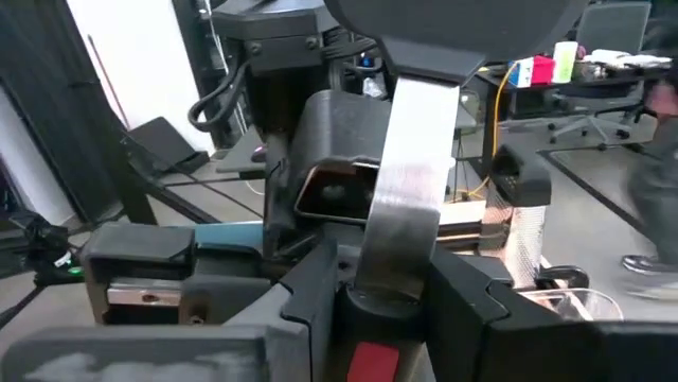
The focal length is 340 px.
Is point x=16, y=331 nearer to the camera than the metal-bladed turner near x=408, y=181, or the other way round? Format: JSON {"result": "metal-bladed turner near x=408, y=181"}
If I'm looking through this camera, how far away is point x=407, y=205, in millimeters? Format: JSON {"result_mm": 85}
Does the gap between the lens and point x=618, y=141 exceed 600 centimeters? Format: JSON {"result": false}
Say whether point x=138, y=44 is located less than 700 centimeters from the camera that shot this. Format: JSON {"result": true}
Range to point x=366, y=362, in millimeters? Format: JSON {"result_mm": 84}
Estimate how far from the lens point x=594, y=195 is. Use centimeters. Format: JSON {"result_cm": 251.2}
